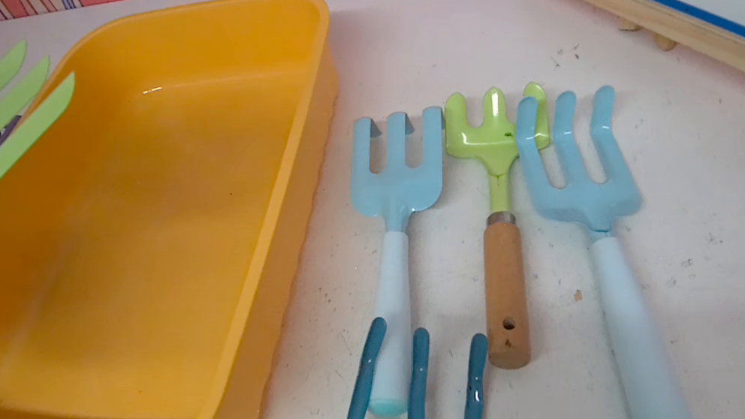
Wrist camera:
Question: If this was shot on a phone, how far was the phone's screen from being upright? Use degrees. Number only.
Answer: 50

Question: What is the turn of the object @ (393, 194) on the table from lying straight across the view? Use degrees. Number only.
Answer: 79

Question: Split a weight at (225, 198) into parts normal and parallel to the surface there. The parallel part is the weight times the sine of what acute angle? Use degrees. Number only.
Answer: 1

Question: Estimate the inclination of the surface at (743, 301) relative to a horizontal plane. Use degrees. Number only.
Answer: 0

